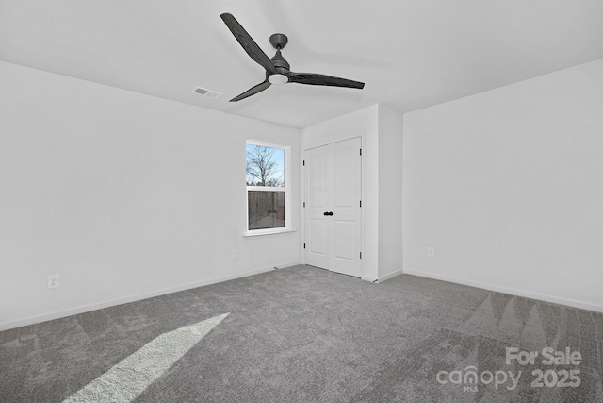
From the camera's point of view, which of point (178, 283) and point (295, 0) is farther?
point (178, 283)

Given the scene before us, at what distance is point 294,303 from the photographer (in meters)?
3.07

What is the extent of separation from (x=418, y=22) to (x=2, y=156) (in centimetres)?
388

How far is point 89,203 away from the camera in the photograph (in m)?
2.95

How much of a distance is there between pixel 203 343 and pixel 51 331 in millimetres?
1504

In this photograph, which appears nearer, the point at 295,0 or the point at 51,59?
the point at 295,0

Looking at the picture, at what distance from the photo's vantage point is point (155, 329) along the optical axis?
2.46 metres

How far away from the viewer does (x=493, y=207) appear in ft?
11.2

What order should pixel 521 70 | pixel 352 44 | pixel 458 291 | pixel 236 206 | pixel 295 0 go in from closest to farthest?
pixel 295 0, pixel 352 44, pixel 521 70, pixel 458 291, pixel 236 206

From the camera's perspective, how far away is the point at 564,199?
2904 millimetres

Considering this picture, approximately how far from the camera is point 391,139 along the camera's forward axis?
4.12 meters

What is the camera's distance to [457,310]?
283cm

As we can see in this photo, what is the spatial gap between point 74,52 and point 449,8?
3176 mm

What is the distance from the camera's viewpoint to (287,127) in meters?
4.88

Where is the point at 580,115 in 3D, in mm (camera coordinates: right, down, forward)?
(2964, -910, 2826)

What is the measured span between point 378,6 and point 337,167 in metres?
2.64

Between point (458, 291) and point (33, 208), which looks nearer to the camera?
point (33, 208)

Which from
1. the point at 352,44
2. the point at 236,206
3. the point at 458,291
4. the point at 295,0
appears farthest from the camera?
the point at 236,206

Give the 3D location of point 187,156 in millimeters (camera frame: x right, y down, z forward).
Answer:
(-1566, -624, 3674)

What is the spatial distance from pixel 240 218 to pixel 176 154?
1.31 metres

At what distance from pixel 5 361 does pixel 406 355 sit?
300 centimetres

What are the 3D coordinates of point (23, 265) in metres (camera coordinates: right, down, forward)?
(-2.71, 0.62, 2.60)

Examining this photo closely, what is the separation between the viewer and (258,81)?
9.99 ft
